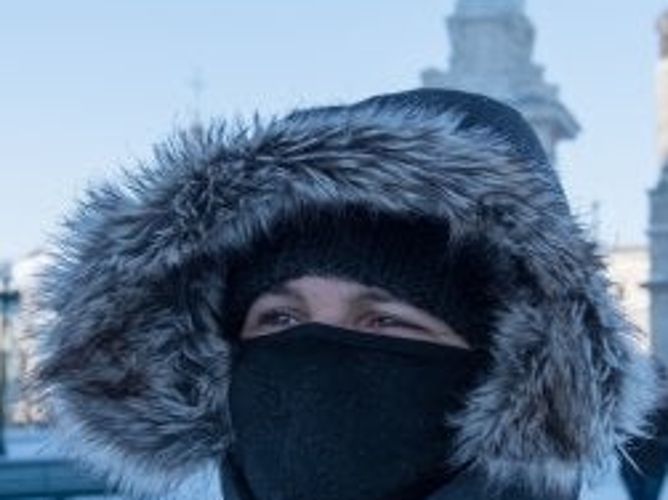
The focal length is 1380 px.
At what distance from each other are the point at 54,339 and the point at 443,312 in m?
0.78

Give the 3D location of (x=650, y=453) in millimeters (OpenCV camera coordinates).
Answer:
(2530, 1627, 10950)

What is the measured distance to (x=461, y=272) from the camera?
234 cm

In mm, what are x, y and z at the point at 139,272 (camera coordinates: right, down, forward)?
(-352, 41, 2539)

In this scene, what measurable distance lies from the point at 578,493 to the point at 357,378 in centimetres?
40

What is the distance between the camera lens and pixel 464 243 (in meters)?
2.28

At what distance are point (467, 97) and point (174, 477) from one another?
0.88m

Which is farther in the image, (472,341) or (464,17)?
(464,17)

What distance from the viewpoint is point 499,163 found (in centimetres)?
232

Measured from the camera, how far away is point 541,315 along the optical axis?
2.27 m

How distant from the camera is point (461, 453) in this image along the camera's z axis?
2.14 m

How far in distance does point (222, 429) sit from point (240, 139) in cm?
53

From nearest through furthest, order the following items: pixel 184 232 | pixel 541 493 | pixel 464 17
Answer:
pixel 541 493 < pixel 184 232 < pixel 464 17

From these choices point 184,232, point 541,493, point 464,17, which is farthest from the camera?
point 464,17

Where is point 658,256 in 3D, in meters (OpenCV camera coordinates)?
(13.79, 0.29, 58.15)

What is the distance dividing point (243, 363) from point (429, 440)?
346mm

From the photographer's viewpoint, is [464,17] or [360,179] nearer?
[360,179]

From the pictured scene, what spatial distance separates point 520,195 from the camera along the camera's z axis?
230 cm

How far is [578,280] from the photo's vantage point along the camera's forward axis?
2.29 m

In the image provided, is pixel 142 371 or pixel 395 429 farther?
pixel 142 371

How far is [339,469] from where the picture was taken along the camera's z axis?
2.14 m

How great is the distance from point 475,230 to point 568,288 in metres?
0.19

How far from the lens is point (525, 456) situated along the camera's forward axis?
211 centimetres
